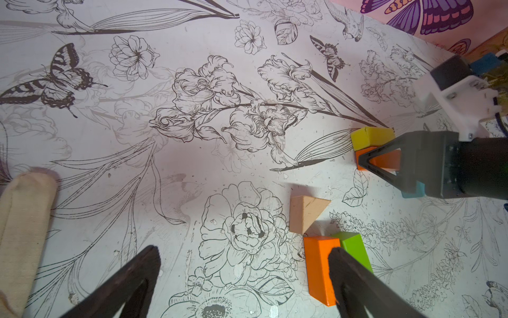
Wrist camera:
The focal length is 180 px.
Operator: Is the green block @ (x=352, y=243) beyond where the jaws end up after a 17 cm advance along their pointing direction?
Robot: no
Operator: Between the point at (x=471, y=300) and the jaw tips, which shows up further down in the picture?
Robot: the point at (x=471, y=300)
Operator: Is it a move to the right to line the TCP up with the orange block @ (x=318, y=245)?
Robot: yes
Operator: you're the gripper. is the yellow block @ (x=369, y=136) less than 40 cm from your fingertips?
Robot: yes
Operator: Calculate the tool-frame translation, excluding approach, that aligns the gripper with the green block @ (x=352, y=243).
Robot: 12.6 cm to the right and 9.4 cm down
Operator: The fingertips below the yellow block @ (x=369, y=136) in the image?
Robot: yes
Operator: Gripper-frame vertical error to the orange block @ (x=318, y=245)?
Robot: 8.7 cm down
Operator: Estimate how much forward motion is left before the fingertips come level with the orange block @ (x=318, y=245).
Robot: 7.4 cm
